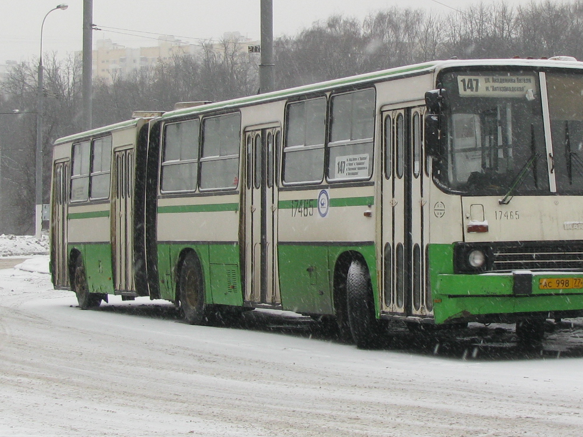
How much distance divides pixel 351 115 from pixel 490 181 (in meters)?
2.50

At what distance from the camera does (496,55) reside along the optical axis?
53107 mm

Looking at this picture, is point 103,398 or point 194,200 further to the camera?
point 194,200

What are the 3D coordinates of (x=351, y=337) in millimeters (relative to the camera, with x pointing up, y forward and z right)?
(-1416, 14710, 717)

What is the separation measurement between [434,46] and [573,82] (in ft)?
158

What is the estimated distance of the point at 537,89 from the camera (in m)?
12.7

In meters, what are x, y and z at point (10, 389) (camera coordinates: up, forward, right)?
(-1.49, 11.14, -2.45)

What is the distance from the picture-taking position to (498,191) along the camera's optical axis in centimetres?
1239

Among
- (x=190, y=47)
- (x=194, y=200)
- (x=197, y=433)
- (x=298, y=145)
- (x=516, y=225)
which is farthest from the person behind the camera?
(x=190, y=47)

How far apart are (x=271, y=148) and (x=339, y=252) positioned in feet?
8.34

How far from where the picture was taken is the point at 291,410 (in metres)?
9.53

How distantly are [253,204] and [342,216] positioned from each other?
268 cm

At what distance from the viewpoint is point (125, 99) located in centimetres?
7862

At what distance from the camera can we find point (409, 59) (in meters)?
61.0

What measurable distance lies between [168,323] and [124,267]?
8.10 ft

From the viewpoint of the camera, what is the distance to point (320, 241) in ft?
48.5

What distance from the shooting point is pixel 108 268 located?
21971 millimetres

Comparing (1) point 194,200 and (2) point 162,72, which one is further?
(2) point 162,72

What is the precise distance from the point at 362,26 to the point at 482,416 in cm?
5891

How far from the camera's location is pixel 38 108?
49.9 m

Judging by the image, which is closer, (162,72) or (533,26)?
(533,26)

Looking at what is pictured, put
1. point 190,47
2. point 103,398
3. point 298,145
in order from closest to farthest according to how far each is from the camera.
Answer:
point 103,398 → point 298,145 → point 190,47

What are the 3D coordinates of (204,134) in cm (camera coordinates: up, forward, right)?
(125, 1844, -129)
